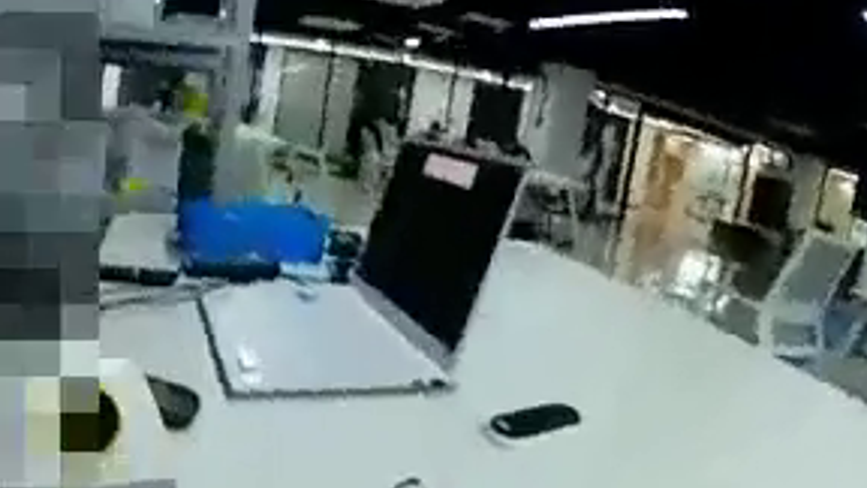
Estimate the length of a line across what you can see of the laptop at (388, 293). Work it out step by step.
Actual span ≈ 35.4 cm
Endpoints: (253, 397), (519, 194)
Span in the image = √((519 - 253)² + (397 - 194)²) = 335 px
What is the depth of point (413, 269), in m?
0.823
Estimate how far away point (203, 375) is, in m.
0.661
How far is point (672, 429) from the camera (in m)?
0.693
